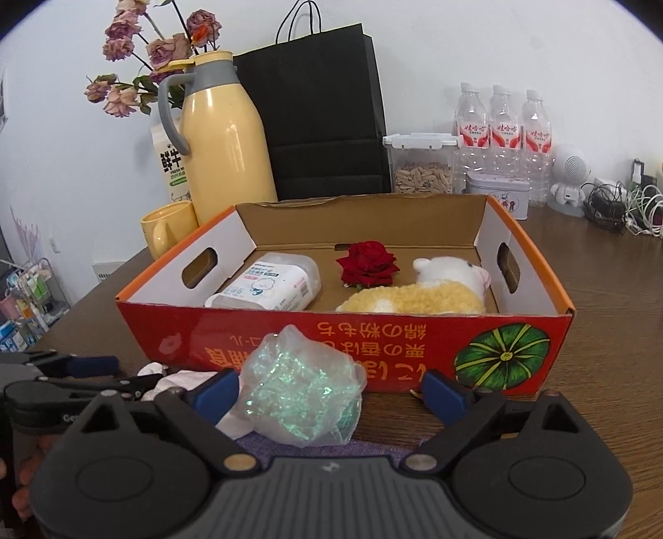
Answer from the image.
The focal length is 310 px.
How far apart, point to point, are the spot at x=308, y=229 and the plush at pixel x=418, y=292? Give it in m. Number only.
0.232
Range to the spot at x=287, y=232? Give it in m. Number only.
0.396
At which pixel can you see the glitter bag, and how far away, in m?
x=300, y=394, 0.137 m
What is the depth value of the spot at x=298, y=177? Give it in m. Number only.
0.519
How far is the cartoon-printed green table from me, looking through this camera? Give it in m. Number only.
not in view
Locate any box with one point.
x=373, y=339
